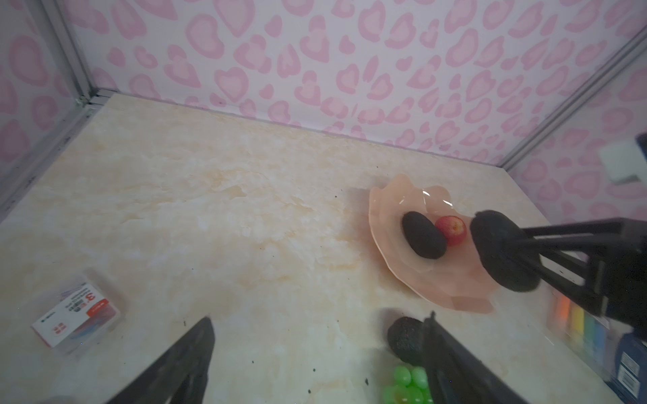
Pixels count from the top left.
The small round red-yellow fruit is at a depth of 0.409 m.
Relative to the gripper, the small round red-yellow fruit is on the right.
